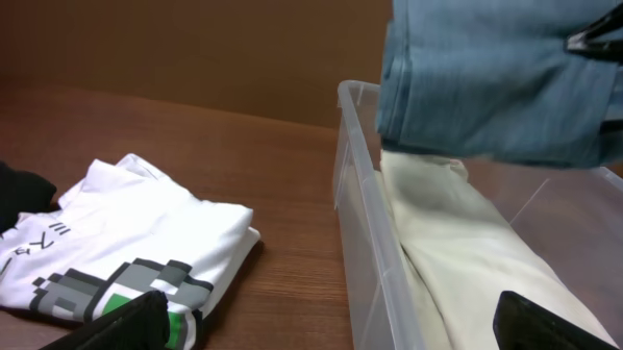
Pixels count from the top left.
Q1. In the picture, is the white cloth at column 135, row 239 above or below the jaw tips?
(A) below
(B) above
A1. (B)

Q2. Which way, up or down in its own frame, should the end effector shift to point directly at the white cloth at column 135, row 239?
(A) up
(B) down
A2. (B)

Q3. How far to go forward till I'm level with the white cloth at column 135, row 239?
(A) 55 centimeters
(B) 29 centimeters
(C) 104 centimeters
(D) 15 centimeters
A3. (D)

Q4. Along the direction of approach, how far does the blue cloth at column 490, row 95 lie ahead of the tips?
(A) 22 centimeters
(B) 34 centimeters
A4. (A)

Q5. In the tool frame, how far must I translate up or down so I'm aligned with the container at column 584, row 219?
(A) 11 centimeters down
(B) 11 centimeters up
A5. (A)

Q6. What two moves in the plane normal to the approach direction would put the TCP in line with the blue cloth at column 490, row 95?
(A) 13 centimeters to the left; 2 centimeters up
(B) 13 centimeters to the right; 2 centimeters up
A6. (B)

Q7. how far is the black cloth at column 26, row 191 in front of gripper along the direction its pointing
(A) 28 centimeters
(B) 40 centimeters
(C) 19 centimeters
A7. (C)

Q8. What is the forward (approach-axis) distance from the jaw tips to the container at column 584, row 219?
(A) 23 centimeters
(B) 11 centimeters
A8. (A)

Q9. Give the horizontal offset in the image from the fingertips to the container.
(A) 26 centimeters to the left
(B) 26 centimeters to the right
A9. (B)

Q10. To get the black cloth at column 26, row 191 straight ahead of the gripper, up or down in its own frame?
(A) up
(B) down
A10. (B)

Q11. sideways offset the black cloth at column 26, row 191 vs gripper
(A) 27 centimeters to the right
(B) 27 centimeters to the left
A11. (B)

